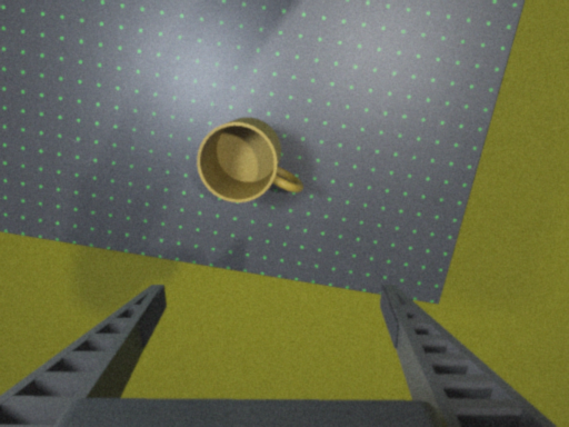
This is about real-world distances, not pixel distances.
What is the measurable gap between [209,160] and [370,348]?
1196mm

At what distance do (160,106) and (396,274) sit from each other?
0.376m

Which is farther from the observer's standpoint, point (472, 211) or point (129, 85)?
point (472, 211)

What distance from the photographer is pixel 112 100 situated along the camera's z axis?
21.40 inches

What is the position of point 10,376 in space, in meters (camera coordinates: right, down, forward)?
(-0.997, 0.593, 1.592)

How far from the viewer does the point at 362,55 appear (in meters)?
0.519

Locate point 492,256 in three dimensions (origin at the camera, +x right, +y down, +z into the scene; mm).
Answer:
(669, 137, 1404)

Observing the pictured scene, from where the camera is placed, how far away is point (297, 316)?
58.48 inches

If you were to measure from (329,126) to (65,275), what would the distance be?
1.268 metres

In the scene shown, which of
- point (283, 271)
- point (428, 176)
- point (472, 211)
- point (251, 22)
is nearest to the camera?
point (251, 22)

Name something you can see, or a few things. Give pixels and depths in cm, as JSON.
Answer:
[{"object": "mug", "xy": [243, 161], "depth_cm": 55.4}]

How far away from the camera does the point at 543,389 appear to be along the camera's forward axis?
5.007 ft

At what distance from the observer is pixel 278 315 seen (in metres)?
1.487

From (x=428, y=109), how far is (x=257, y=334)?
1.149 m

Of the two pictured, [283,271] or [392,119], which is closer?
[392,119]

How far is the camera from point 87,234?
592 millimetres

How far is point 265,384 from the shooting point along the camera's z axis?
1561 millimetres

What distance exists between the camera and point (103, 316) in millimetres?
1512
